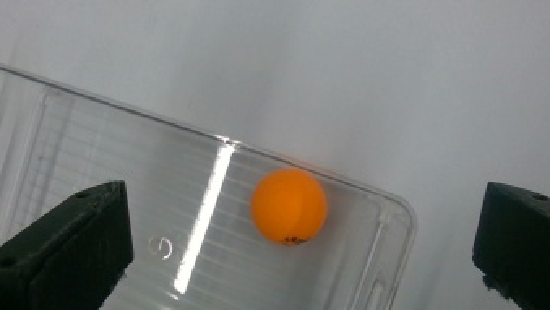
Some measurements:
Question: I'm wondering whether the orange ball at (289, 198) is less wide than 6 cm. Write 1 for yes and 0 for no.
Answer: 1

